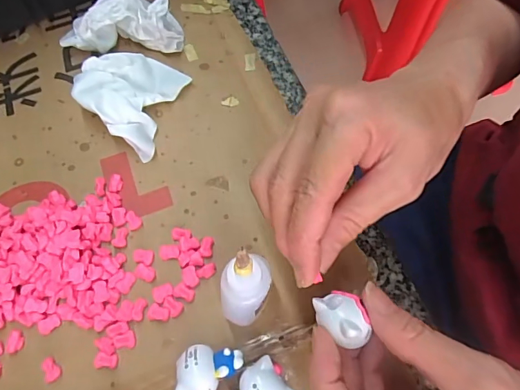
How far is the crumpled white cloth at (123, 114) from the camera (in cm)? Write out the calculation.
Endpoints: (72, 84), (157, 127)
Physical span ≈ 6.6 cm
Span in the image = √((157 − 72)² + (127 − 84)²) = 95 px
Focal length ≈ 430 px
Depth = focal length × physical span ÷ span in the image = 430 × 6.6 ÷ 95 = 29.9 cm
